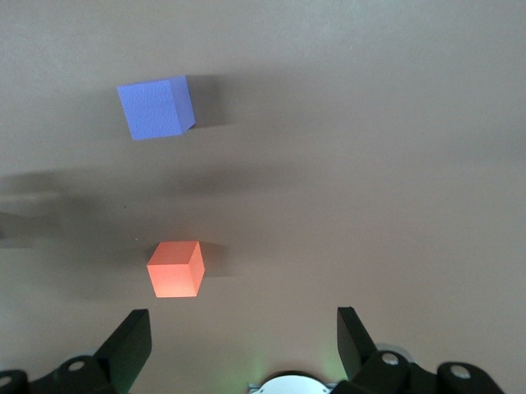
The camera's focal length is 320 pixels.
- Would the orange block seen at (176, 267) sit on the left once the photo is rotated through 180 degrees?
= no
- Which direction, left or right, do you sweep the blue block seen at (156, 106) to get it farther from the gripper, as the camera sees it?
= left
